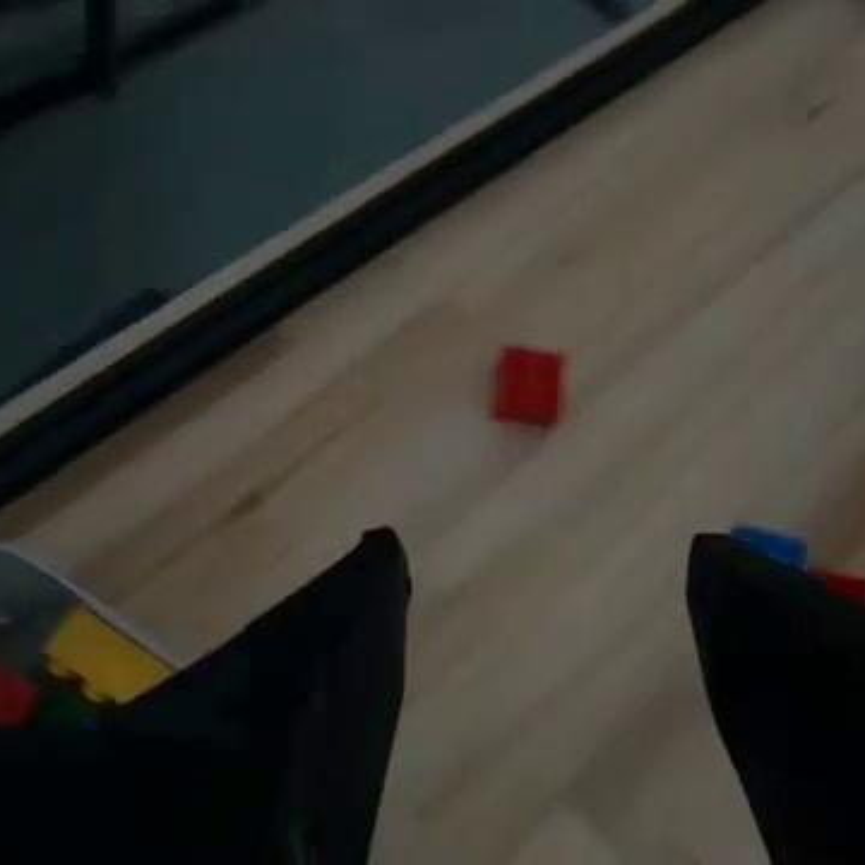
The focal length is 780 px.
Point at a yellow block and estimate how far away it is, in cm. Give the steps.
Position in the image: (87, 649)
Edge pixels: (86, 691), (124, 635)
Size in the image = √((124 - 86)² + (691 - 635)²) = 68 px
Actual size ≈ 2.3 cm
Distance from the camera = focal length · actual size / size in the image = 780 · 2.3 / 68 = 26.4 cm
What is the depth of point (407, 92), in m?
1.54
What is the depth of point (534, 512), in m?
0.37
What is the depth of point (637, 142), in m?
0.47
